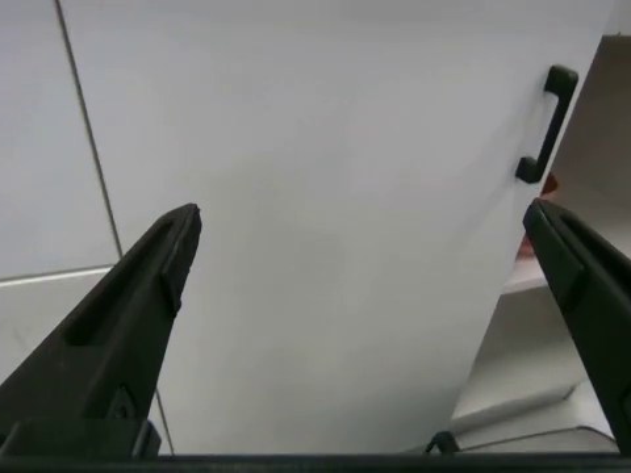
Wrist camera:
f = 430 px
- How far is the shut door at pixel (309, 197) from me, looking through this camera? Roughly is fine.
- 13 inches
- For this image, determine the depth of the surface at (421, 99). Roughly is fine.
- 12 inches
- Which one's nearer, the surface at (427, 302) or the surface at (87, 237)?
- the surface at (87, 237)
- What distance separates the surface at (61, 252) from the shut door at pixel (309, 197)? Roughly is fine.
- 7 inches
